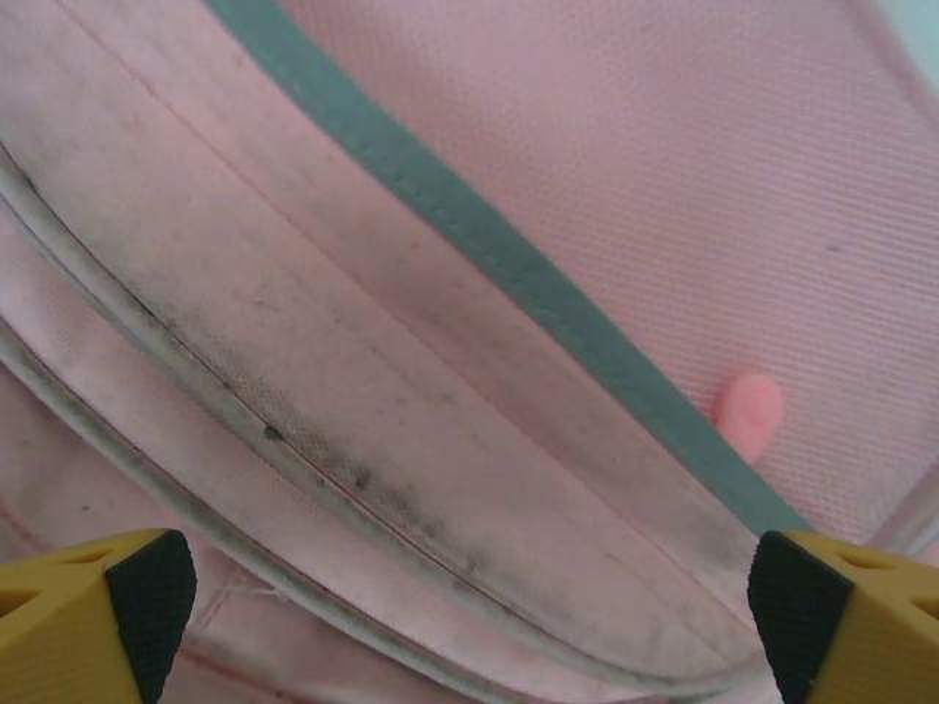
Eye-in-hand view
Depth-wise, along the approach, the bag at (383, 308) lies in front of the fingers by 36 millimeters.
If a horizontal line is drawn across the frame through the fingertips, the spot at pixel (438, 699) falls below it.
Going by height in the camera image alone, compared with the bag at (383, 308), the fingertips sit lower.
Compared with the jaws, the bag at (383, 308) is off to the left.
